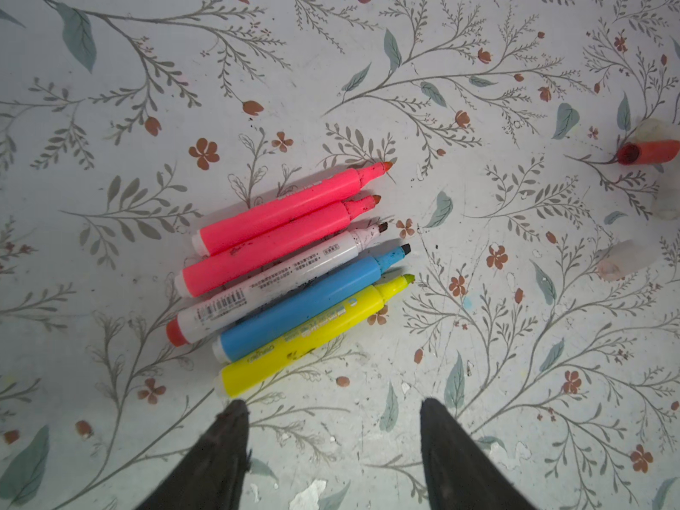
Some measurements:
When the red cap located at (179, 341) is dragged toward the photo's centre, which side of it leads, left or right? right
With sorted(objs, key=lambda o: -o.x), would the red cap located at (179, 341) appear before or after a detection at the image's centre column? after
